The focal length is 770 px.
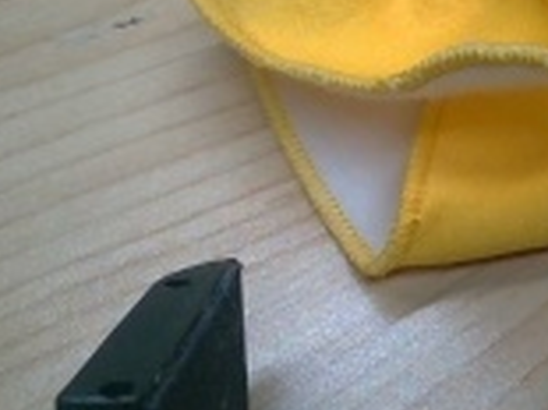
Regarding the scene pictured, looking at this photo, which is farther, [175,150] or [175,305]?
[175,150]

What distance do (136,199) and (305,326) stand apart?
0.037m

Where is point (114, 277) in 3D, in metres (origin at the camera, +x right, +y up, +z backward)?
(-0.024, -0.011, -0.121)

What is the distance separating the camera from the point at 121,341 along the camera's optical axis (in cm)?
7.6

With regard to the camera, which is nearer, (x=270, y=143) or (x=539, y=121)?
(x=539, y=121)

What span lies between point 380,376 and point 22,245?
2.37 inches

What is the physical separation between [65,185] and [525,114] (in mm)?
75

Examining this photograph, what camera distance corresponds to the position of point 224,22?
0.400 ft

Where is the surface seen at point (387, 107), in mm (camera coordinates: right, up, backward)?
(19, 16, -127)

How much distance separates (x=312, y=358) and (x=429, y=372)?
0.67 inches

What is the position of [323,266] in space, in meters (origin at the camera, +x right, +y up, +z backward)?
(0.008, -0.010, -0.118)

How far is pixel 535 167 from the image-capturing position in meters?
0.105

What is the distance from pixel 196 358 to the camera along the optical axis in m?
0.076

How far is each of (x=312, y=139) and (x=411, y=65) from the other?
2.7 centimetres

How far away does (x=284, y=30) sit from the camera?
0.383ft

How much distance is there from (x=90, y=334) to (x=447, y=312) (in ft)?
0.173

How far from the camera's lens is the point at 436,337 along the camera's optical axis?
0.357 ft

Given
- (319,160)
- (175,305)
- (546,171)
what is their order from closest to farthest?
(175,305)
(546,171)
(319,160)

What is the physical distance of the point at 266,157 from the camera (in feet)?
0.431

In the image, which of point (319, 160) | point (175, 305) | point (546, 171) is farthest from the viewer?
point (319, 160)

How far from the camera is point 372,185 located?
0.124 metres

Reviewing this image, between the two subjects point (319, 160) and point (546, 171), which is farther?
point (319, 160)

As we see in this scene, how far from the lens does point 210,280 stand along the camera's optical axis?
0.289 feet
